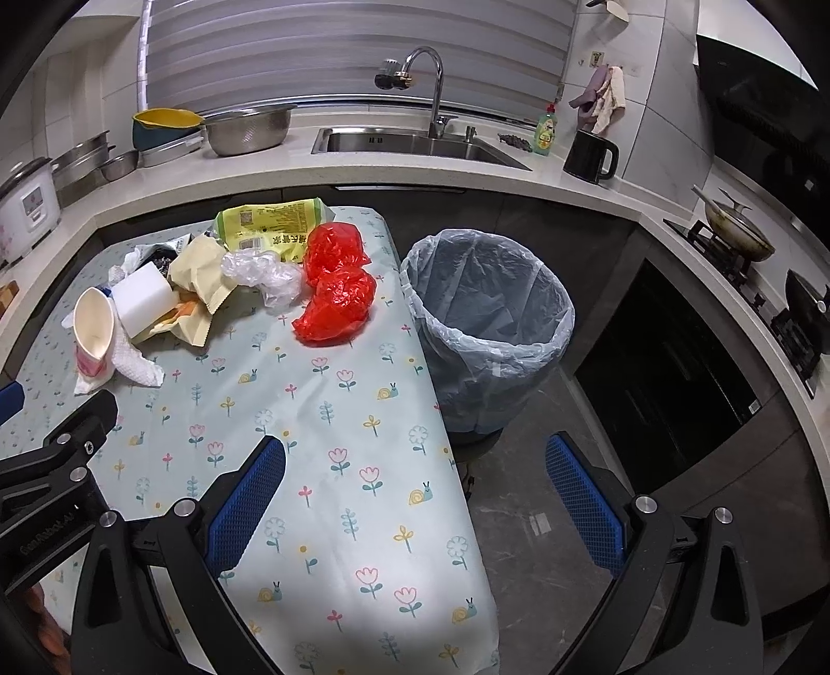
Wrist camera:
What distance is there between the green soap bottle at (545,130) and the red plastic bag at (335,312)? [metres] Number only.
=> 1.146
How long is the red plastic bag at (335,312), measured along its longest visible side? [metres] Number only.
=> 0.086
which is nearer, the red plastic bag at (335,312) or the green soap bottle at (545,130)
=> red plastic bag
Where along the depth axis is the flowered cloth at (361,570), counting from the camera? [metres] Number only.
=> 0.182
